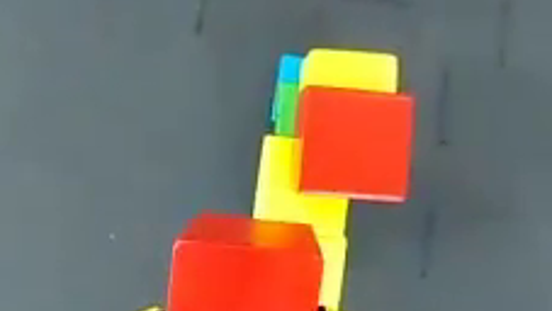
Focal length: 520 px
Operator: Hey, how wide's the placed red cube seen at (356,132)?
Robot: 3.0 centimetres.
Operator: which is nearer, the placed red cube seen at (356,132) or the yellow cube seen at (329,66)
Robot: The placed red cube.
